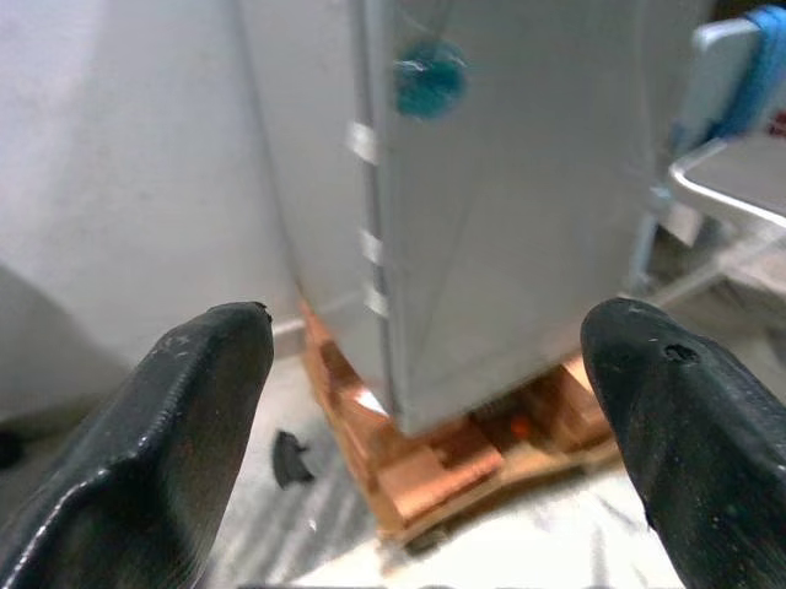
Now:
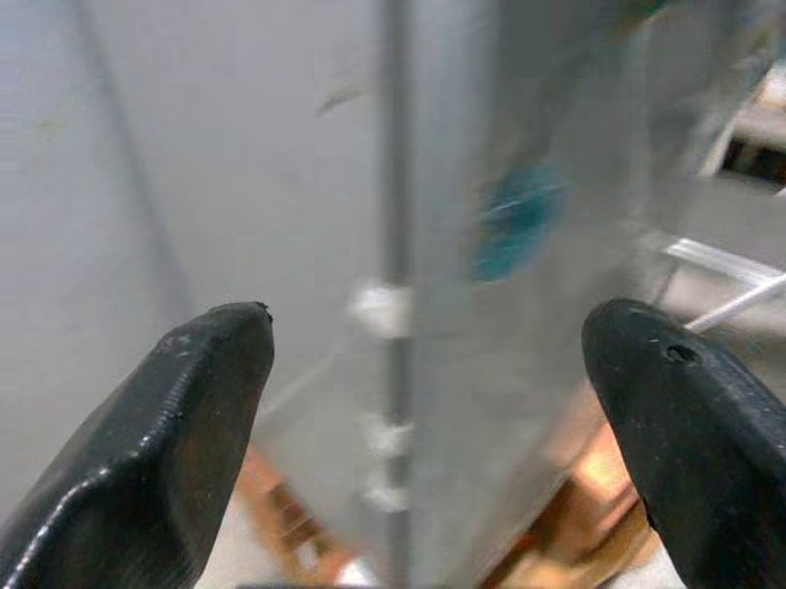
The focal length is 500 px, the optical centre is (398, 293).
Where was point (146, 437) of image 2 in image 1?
on the gripper
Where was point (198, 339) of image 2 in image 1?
on the gripper
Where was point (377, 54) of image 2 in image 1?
out of view
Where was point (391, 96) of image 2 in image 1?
out of view
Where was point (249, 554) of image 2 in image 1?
[304, 402]
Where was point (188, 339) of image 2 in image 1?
on the gripper
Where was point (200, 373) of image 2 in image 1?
on the gripper
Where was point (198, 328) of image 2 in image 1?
on the gripper
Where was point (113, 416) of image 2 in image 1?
on the gripper
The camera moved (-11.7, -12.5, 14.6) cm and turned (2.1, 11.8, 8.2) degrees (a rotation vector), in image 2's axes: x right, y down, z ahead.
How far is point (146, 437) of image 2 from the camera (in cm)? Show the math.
In image 1: it moves with the camera, so can't triangulate
Estimated depth ≈ 5.8 cm
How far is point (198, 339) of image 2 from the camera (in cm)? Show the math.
In image 1: it moves with the camera, so can't triangulate
Estimated depth ≈ 7.5 cm
